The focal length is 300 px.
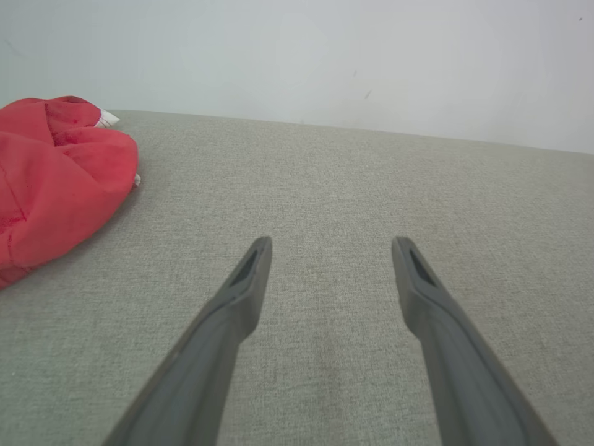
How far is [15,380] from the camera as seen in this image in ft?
0.491

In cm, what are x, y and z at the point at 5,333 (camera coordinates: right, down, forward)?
(-15.1, 5.7, 16.4)

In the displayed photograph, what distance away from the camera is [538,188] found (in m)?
0.317

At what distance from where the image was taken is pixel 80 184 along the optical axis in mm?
192

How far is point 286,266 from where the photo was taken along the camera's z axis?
20.4cm

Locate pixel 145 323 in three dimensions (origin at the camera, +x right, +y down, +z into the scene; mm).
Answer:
(-82, 54, 172)

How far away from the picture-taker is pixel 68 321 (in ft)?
0.559

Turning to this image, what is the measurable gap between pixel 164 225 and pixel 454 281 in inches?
8.22

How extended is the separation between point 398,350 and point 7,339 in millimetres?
207

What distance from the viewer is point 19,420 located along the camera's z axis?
139 millimetres

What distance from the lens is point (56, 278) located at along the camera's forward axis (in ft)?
0.617

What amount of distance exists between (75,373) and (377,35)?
56.3 centimetres

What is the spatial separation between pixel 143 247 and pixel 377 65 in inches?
19.28

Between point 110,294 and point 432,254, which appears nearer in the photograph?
point 110,294

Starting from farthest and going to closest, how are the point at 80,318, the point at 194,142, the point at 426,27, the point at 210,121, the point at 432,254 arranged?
1. the point at 426,27
2. the point at 210,121
3. the point at 194,142
4. the point at 432,254
5. the point at 80,318

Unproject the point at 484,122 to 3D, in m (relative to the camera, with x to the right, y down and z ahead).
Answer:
(0.393, -0.212, 0.596)

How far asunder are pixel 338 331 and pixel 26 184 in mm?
196

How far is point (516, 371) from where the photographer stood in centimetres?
16.8

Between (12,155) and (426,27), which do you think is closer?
(12,155)

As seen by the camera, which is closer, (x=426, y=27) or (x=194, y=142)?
(x=194, y=142)

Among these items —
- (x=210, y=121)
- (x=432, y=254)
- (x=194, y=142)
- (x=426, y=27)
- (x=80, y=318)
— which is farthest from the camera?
(x=426, y=27)

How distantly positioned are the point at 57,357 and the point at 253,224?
13.0cm

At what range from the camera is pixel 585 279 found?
219 millimetres
